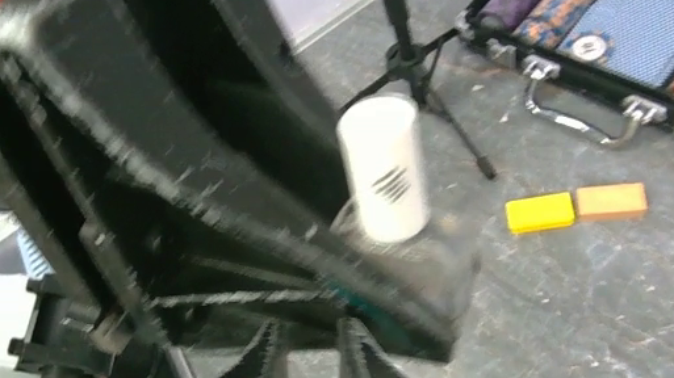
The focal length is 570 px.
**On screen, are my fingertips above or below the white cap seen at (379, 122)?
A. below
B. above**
A

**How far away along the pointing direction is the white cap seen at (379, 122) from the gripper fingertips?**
15 mm

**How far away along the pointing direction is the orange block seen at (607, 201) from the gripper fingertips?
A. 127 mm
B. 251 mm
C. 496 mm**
B

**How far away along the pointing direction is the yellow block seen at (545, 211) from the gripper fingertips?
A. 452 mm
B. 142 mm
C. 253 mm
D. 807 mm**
C

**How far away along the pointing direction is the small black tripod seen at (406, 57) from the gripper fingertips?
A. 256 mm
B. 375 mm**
B

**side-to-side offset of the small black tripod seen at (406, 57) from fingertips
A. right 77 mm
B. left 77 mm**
A

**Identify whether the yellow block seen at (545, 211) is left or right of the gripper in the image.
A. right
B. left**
A

